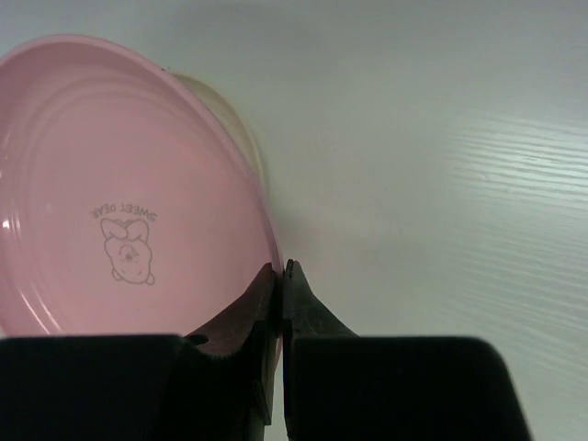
Point to a pink plate. Write "not visible" for anything that's not in the picture.

(111, 230)

Nearer to camera: the spot at (299, 70), or the spot at (176, 319)? Answer in a sentence.

Weighing the spot at (299, 70) against the spot at (176, 319) for camera distance, the nearer is the spot at (176, 319).

Depth of the spot at (456, 243) from the viewer (cm)? Answer in a sentence.

In this image, the depth of the spot at (456, 243) is roughly 22.7cm.

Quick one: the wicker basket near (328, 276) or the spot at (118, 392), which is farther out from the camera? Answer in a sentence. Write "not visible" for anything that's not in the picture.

not visible

